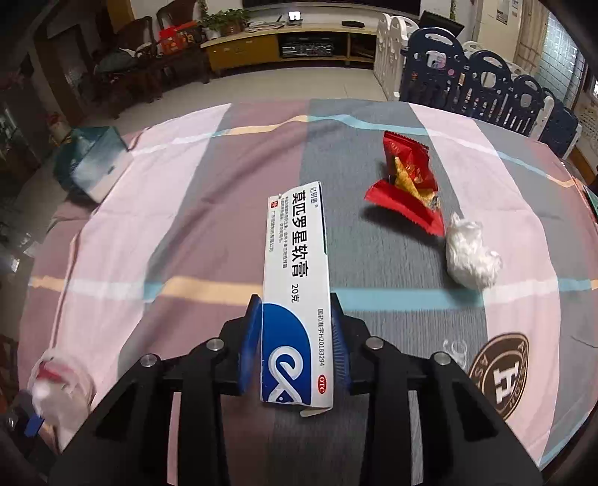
Between the TV cabinet near <283, 45> and the crumpled white tissue near <471, 254>, what's the distance? A rough figure will do.
Around 2086 mm

distance from camera to the TV cabinet near <283, 45>? A rough figure will do.
Around 1385 mm

For this image, determine the depth of the crumpled white tissue near <471, 254>. A rough figure will do.
Around 126 mm

Guess how far the red snack wrapper near <409, 179> is from the lens. A rough figure will do.
Around 160 mm

Distance, the red snack wrapper near <409, 179> to pixel <280, 338>? A rough figure will do.
Around 146 mm

How far is pixel <391, 211> from where the picture was taken? A rough figure will do.
Around 182 mm

Give the depth of pixel <234, 304> relative to the camera. A rough figure will do.
Around 152 mm

